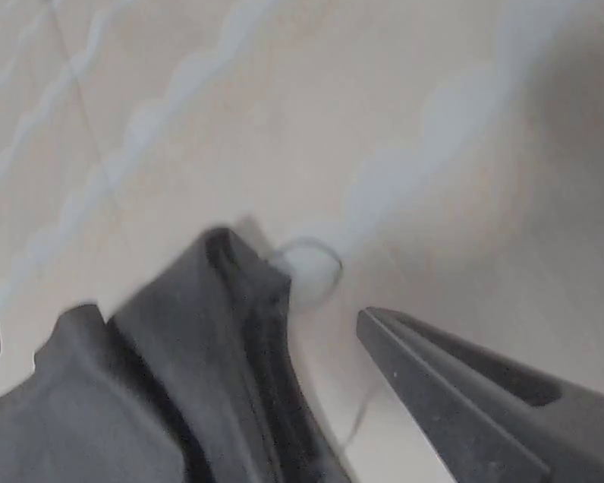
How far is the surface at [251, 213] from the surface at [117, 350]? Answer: 6.0 centimetres.
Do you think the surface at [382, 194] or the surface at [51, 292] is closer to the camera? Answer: The surface at [382, 194].
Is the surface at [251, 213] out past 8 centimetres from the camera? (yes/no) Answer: Yes.
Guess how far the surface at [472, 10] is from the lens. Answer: 9.7 centimetres.
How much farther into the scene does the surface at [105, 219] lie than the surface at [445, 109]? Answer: 4.7 centimetres.
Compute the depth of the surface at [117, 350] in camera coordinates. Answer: 11.6 centimetres.
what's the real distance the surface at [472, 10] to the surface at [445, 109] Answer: 2.9 centimetres.
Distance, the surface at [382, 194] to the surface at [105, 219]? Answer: 10.7 centimetres.
